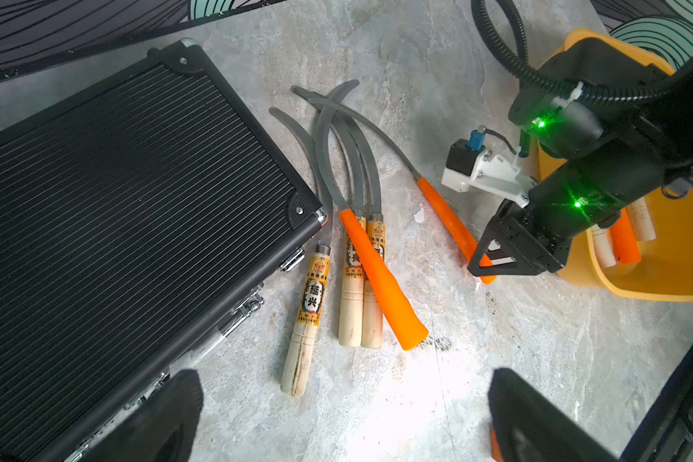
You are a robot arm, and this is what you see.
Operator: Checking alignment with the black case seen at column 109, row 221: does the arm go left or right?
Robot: left
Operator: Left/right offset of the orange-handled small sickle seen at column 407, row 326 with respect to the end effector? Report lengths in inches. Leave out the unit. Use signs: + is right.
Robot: +2.5
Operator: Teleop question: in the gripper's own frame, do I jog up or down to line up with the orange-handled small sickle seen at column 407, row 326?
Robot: down
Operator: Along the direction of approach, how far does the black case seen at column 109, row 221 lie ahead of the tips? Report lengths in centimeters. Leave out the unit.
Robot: 13.7
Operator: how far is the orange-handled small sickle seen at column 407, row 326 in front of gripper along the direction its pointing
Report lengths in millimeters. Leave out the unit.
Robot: 151
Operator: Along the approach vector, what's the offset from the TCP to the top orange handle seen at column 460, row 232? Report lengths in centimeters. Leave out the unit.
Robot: 25.6
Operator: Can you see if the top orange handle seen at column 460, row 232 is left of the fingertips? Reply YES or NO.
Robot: NO
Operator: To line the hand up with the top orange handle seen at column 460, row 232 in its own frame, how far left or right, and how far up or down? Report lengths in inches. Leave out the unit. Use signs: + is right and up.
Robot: +5.7, -4.0
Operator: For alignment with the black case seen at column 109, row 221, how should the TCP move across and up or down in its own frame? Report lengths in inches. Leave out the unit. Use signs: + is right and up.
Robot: -7.0, -0.8
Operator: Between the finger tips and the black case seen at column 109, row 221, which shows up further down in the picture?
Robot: the finger tips
